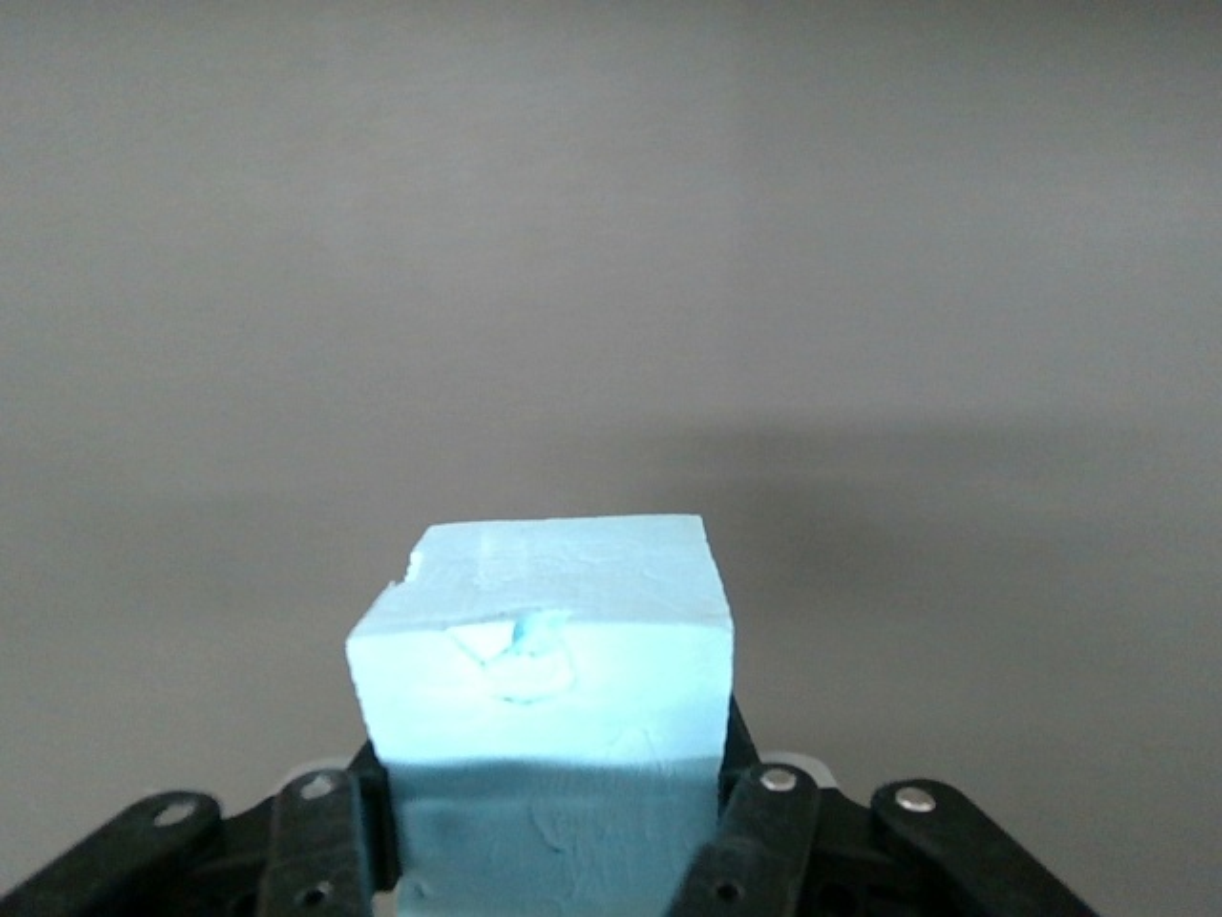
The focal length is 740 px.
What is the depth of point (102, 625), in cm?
46.0
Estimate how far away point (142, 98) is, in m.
0.38
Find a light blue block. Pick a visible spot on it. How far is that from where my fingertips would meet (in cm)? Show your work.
Where the fingertips would meet: pixel (570, 746), depth ≈ 16.4 cm
Light blue block: pixel (541, 673), depth ≈ 11.5 cm
Forward = object depth − fingertip depth = 11.5 − 16.4 = -4.9 cm
Right of the fingertips ≈ -0.1 cm
Down from the fingertips ≈ -3.0 cm
Straight-line distance = √(forward² + right² + down²) = √((-4.9)² + (-0.1)² + (-3.0)²) = 5.7 cm
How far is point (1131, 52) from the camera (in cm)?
36.6
